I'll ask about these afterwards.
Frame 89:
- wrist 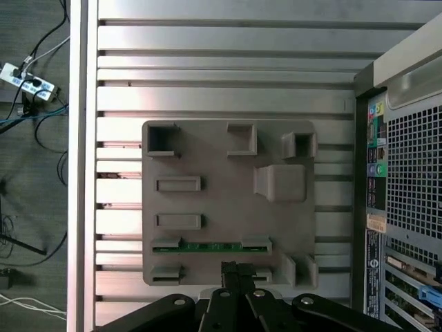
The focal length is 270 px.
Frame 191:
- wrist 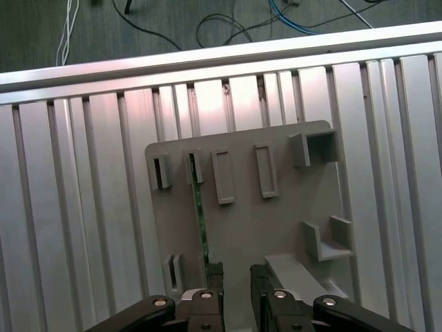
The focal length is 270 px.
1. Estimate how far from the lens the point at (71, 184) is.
~307 millimeters
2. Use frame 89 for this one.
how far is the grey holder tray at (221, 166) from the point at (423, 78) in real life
~225 millimeters
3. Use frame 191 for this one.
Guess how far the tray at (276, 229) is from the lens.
~301 millimeters
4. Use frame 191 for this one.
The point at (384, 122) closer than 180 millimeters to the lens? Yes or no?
No
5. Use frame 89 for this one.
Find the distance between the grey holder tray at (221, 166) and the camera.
~343 millimeters
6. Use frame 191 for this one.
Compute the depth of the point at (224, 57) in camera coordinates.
~307 millimeters
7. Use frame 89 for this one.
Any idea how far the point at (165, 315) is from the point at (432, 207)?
~242 millimeters
